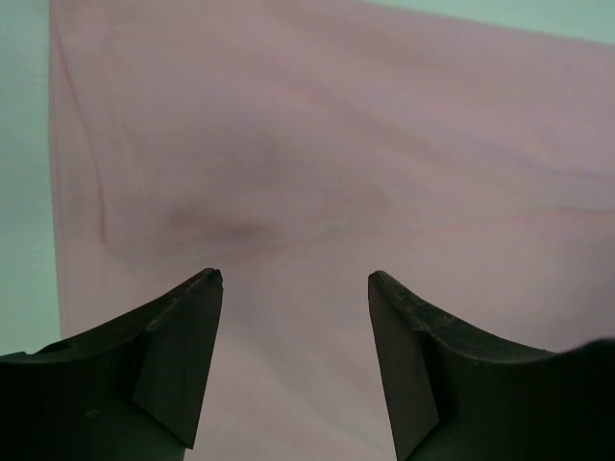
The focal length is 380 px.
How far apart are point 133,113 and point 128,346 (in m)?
0.136

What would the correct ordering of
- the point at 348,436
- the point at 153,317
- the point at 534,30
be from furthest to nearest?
the point at 348,436
the point at 534,30
the point at 153,317

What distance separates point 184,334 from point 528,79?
0.232 metres

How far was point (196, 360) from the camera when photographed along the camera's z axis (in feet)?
0.388

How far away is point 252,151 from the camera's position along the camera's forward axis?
0.193 metres

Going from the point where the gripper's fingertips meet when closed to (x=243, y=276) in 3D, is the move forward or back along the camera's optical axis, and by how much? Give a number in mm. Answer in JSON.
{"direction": "forward", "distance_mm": 60}

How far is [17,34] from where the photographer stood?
0.521 feet

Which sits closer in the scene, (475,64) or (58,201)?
(58,201)

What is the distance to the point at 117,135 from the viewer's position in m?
0.177

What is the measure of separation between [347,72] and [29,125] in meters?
0.153

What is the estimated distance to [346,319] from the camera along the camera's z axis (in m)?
0.232

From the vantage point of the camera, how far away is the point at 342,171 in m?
0.207

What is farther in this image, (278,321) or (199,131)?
(278,321)

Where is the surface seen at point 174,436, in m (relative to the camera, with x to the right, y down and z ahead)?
(-0.036, 0.054, 0.100)

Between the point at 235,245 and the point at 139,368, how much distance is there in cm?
12.6

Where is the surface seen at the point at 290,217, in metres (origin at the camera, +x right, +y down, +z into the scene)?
(-0.011, -0.010, 0.207)

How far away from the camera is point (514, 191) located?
23.7 centimetres

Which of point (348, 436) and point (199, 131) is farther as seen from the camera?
point (348, 436)

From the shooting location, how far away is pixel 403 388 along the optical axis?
0.099 m

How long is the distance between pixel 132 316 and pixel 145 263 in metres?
0.107

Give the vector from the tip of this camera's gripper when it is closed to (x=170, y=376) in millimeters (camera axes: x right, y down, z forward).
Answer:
(-31, 20, -52)

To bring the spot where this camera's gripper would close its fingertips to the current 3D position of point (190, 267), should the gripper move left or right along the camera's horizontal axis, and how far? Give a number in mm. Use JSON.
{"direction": "left", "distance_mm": 58}

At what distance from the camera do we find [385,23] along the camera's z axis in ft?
0.631

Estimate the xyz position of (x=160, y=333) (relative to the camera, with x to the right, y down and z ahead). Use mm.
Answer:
(-36, 24, 91)

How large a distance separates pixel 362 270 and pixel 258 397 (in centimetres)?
10.2

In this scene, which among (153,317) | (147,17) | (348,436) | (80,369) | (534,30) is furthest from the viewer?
(348,436)

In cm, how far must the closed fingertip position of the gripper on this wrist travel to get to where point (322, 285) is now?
7.5
